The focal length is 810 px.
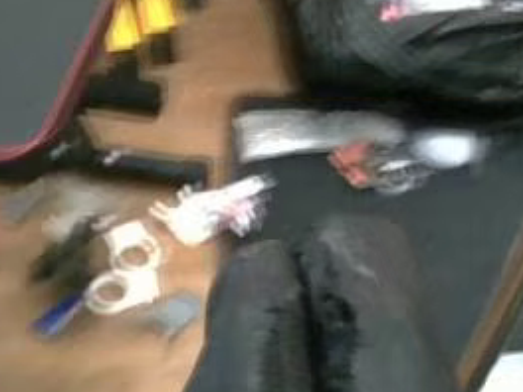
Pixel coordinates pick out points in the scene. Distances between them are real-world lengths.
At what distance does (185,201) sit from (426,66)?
0.387 m

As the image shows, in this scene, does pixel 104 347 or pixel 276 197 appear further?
pixel 276 197

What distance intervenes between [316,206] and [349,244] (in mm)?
1054

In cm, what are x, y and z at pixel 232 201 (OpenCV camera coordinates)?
(-4.0, 0.5, 110.1)

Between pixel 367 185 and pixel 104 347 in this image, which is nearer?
pixel 104 347

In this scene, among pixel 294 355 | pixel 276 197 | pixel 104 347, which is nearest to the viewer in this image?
pixel 294 355

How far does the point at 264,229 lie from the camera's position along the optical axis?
110.8 cm

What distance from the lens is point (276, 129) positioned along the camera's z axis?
1.232 m

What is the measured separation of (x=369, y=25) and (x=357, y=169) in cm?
21.5

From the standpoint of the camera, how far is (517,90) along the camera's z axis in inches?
45.98

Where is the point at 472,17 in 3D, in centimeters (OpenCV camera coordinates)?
(30.3, -26.0, 114.5)

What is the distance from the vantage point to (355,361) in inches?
2.94

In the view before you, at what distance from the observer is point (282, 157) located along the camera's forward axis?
1206 mm

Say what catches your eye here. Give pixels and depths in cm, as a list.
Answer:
- black bag (438, 10): 113.9 cm

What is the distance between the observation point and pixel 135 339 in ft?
3.252

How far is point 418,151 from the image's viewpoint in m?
1.216

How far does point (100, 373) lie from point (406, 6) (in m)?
0.704

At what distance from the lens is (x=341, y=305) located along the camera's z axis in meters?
0.081
